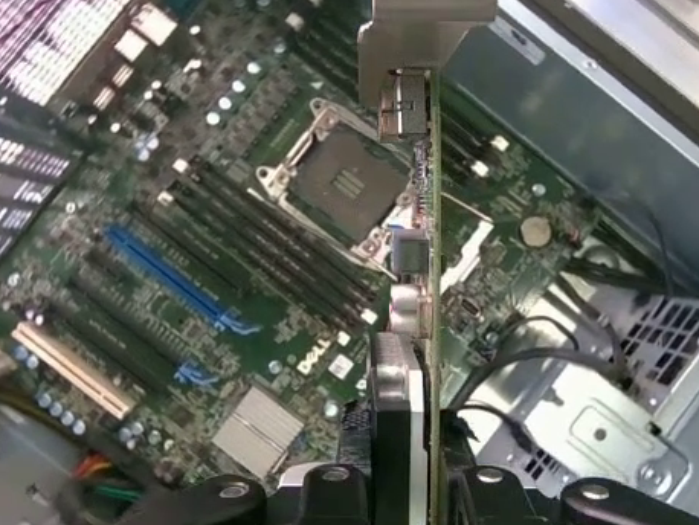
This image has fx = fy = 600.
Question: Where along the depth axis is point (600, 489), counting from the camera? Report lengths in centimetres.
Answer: 10.0 cm.

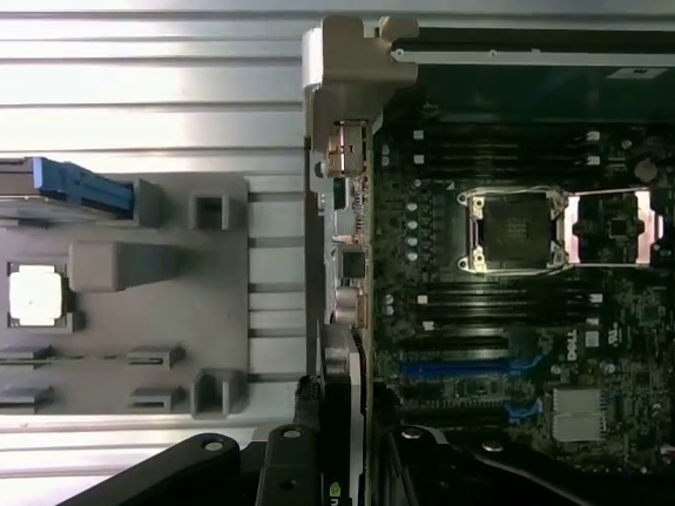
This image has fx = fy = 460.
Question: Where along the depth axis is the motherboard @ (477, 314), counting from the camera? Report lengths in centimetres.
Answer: 39.6 cm.

